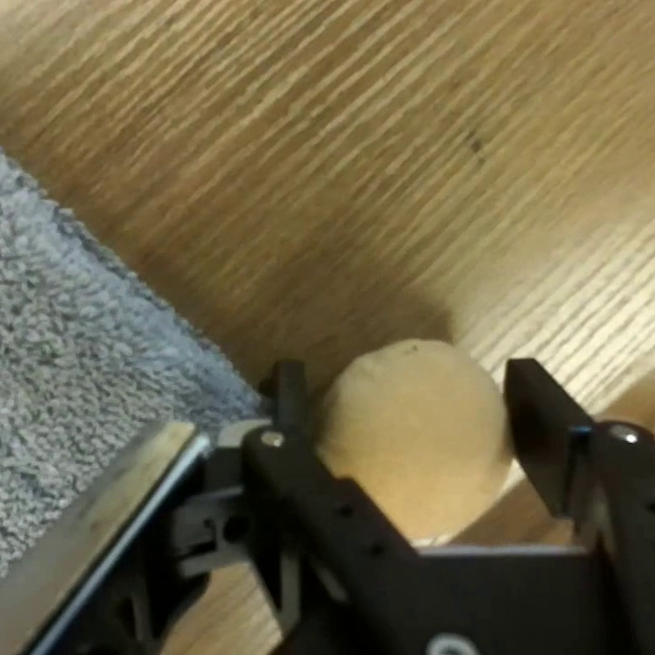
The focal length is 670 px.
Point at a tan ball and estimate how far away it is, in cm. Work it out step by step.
Position in the image: (413, 419)
Endpoints: (347, 367), (496, 497)
Apparent size = sqrt((496 - 347)**2 + (497 - 367)**2) = 198 px
Real size ~ 4.4 cm
Depth = focal length * real size / apparent size = 670 * 4.4 / 198 = 14.9 cm
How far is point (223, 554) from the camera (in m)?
0.098
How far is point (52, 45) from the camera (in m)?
0.140
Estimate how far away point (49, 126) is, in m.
0.145
